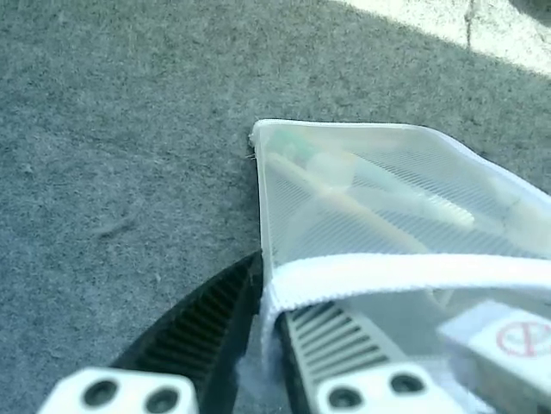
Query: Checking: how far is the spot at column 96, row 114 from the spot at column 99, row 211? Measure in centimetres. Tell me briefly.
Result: Somewhere around 7.1 centimetres.
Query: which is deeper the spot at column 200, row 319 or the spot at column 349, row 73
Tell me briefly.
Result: The spot at column 349, row 73 is deeper.
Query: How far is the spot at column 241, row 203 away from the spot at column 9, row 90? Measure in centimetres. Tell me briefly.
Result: Roughly 18.6 centimetres in a straight line.
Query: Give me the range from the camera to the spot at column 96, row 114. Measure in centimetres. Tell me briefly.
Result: The spot at column 96, row 114 sits about 28.3 centimetres away.
